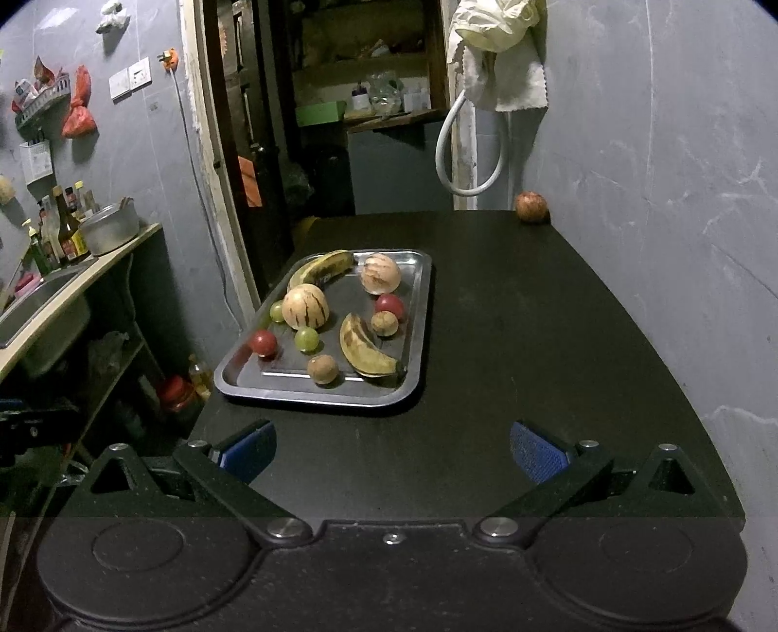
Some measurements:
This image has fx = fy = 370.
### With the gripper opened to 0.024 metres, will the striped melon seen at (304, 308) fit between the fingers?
no

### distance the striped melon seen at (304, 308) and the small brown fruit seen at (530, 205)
~0.472 metres

